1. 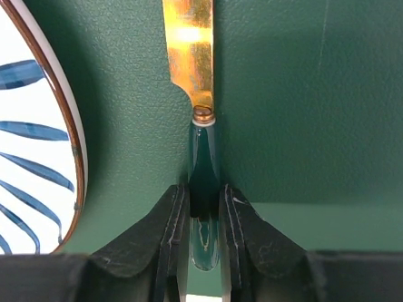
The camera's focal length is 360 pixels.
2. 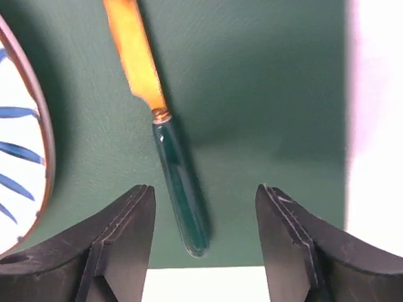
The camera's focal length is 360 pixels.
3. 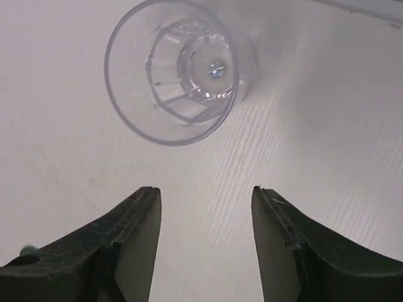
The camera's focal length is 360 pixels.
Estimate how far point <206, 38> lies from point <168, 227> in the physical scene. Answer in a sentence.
The real-world distance between point <168, 227> and point <206, 38> is approximately 0.170 m.
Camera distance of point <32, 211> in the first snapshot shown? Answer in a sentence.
In camera coordinates, point <32, 211> in the first snapshot shown has a depth of 0.162 m.
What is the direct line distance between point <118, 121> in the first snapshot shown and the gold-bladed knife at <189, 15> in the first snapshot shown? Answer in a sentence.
Point <118, 121> in the first snapshot shown and the gold-bladed knife at <189, 15> in the first snapshot shown are 0.050 m apart.
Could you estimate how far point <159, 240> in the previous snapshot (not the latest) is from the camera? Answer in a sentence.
Along the camera's viewing axis, point <159, 240> in the previous snapshot (not the latest) is 0.204 m out.
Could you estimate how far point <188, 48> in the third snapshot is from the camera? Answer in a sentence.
Point <188, 48> in the third snapshot has a depth from the camera of 0.285 m.
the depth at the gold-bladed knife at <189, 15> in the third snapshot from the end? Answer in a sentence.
The camera is separated from the gold-bladed knife at <189, 15> in the third snapshot from the end by 0.105 m.
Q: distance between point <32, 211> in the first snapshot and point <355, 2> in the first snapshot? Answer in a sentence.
The distance from point <32, 211> in the first snapshot to point <355, 2> in the first snapshot is 0.152 m.
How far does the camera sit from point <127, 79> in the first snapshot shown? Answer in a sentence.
Looking through the camera, point <127, 79> in the first snapshot shown is about 0.123 m away.
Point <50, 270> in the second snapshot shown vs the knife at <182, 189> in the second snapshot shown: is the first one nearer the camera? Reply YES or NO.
YES.
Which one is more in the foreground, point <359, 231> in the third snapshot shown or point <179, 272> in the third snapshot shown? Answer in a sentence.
Of point <179, 272> in the third snapshot shown and point <359, 231> in the third snapshot shown, the one nearer the lens is point <359, 231> in the third snapshot shown.
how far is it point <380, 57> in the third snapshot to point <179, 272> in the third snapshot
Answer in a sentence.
As the crow flies, point <380, 57> in the third snapshot to point <179, 272> in the third snapshot is 0.249 m.
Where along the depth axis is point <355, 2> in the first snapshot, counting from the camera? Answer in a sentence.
The range from the camera to point <355, 2> in the first snapshot is 0.098 m.
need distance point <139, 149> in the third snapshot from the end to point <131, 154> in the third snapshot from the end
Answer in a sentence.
Point <131, 154> in the third snapshot from the end lies at a distance from point <139, 149> in the third snapshot from the end of about 0.005 m.
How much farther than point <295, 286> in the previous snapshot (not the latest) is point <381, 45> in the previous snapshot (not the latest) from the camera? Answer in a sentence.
The difference in camera distance, point <381, 45> in the previous snapshot (not the latest) minus point <295, 286> in the previous snapshot (not the latest), is 0.050 m.
